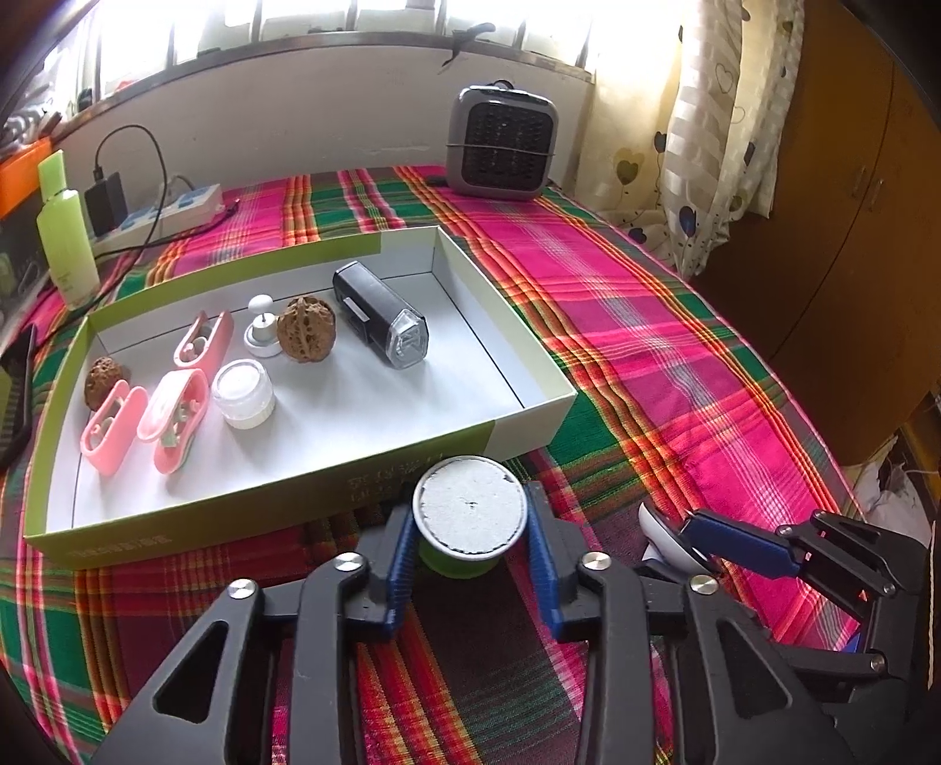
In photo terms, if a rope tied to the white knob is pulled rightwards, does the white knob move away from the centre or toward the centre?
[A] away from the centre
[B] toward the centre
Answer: [B]
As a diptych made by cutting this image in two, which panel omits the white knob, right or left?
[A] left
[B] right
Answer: [B]
